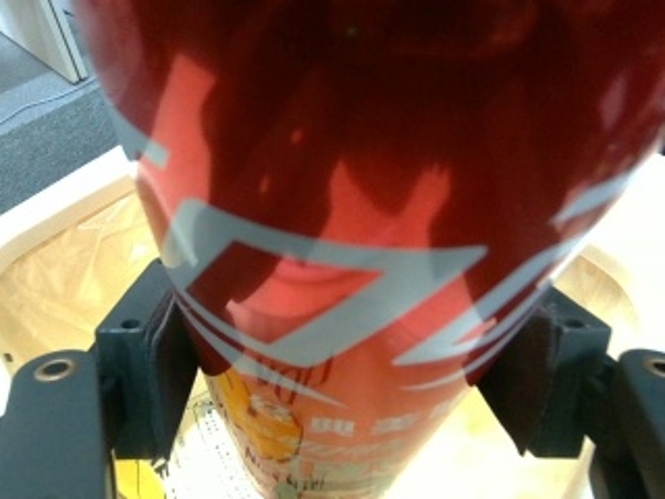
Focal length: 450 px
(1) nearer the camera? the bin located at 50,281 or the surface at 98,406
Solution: surface at 98,406
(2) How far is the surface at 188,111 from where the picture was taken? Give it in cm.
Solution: 3.9
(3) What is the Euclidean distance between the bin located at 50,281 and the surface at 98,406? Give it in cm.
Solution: 10.0
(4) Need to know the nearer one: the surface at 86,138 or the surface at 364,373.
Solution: surface at 364,373
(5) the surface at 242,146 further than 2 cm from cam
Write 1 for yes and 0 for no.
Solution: 1
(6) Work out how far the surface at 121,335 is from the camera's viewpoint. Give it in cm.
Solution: 6.9
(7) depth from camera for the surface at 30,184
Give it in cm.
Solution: 119.2
